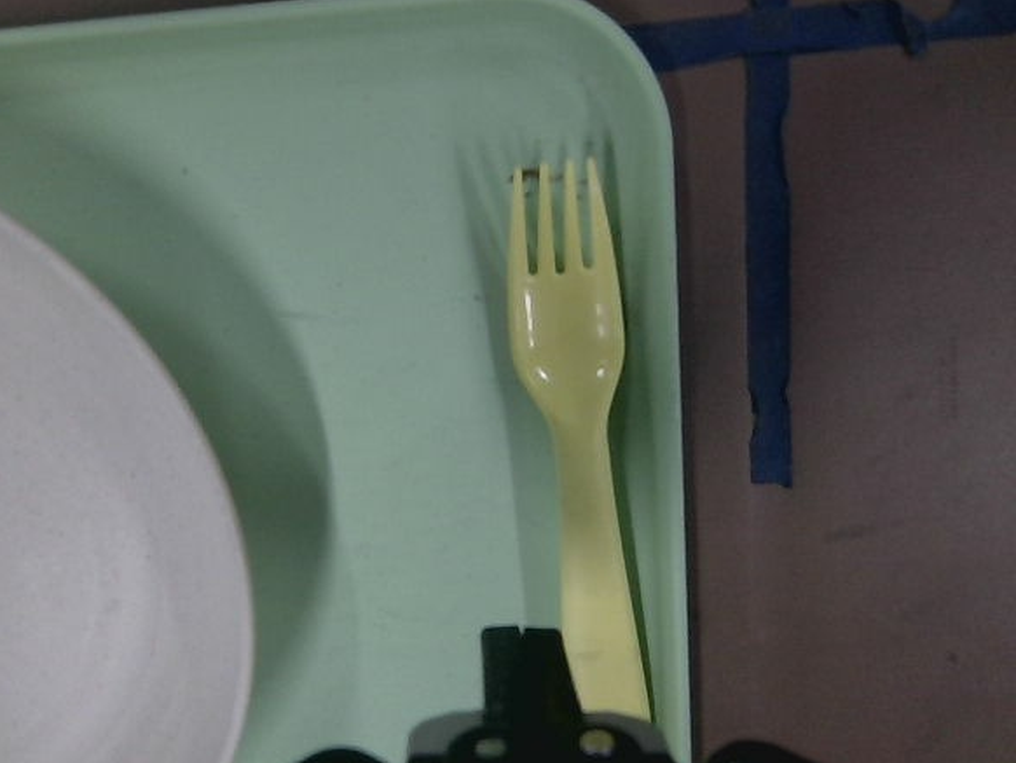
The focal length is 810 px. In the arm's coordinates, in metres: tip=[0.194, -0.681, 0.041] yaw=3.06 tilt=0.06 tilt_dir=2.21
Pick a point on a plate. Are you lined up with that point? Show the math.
Plate: pixel (75, 604)
Going straight down, the gripper lands at: (505, 601)
Gap right in the picture ≈ -0.103 m
Gap up in the picture ≈ 0.005 m
Picture right, in the arm's axes = (cos(yaw), sin(yaw)) = (cos(3.06), sin(3.06)) = (-0.997, 0.082)
Picture up, in the arm's axes = (-sin(yaw), cos(yaw)) = (-0.082, -0.997)
Move = gap right * picture right + gap up * picture up = -0.103 * (-0.997, 0.082) + 0.005 * (-0.082, -0.997) = (0.102, -0.013) m
Goal = tip + move = (0.194, -0.681) + (0.102, -0.013) = (0.296, -0.694) m
Length of the move = sqrt(0.102^2 + (-0.013)^2) = 0.103 m
Lined up (within 0.02 m)? 0.103 >= 0.02, so no
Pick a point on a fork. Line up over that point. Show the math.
Fork: pixel (564, 313)
Going straight down, the gripper lands at: (505, 601)
Gap right in the picture ≈ 0.012 m
Gap up in the picture ≈ 0.071 m
Picture right, in the arm's axes = (cos(yaw), sin(yaw)) = (cos(3.06), sin(3.06)) = (-0.997, 0.082)
Picture up, in the arm's axes = (-sin(yaw), cos(yaw)) = (-0.082, -0.997)
Move = gap right * picture right + gap up * picture up = 0.012 * (-0.997, 0.082) + 0.071 * (-0.082, -0.997) = (-0.018, -0.070) m
Goal = tip + move = (0.194, -0.681) + (-0.018, -0.070) = (0.176, -0.751) m
Length of the move = sqrt((-0.018)^2 + (-0.070)^2) = 0.072 m
Lined up already (within 0.02 m)? 0.072 >= 0.02, so no
